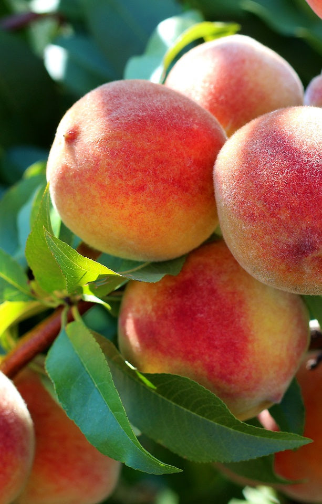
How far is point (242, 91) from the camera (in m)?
0.508
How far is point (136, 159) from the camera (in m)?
0.468
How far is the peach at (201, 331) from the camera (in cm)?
48.0
